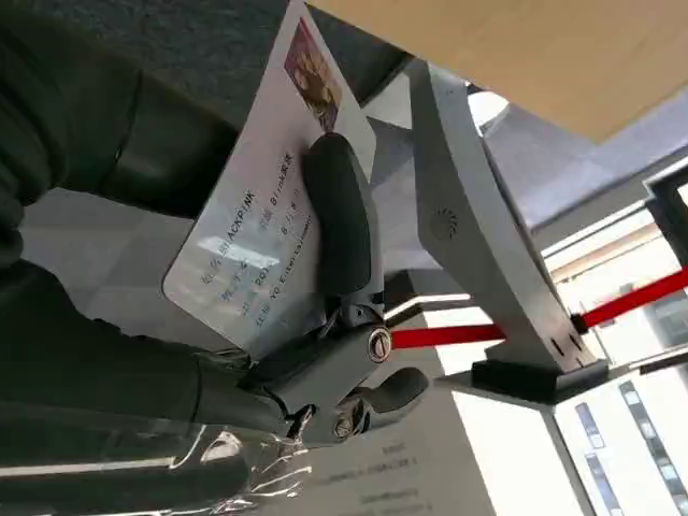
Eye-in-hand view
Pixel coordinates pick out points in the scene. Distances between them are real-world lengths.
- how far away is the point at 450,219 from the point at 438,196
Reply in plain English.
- The real-world distance between the point at 438,196 and the point at 450,219 is approximately 0.08 m.
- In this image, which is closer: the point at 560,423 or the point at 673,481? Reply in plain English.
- Weighing the point at 560,423 against the point at 673,481 for camera distance, the nearer is the point at 673,481.
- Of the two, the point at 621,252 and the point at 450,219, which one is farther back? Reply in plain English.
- Depth comparison of the point at 621,252 and the point at 450,219: the farther is the point at 621,252.
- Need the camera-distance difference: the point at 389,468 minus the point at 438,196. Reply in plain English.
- The depth of the point at 389,468 exceeds that of the point at 438,196 by 1.83 m.
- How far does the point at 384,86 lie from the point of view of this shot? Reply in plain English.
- From the lens, the point at 384,86 is about 1.41 m away.
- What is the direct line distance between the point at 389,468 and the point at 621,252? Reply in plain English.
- The actual distance between the point at 389,468 and the point at 621,252 is close to 2.23 m.
